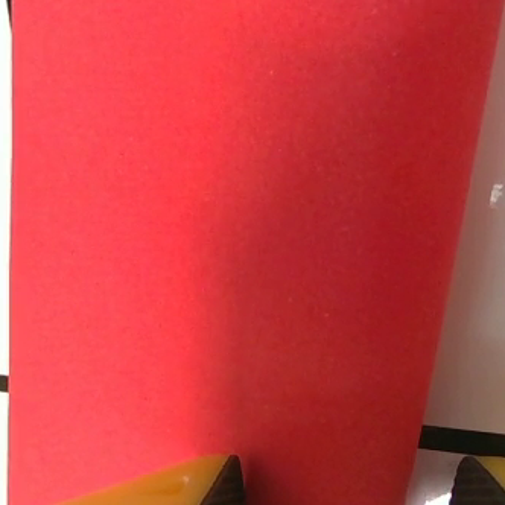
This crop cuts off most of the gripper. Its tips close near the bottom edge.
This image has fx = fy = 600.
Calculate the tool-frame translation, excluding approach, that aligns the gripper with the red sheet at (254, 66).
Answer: 1.5 centimetres to the left / 5.9 centimetres up
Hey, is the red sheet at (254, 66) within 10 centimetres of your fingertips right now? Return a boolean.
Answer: True
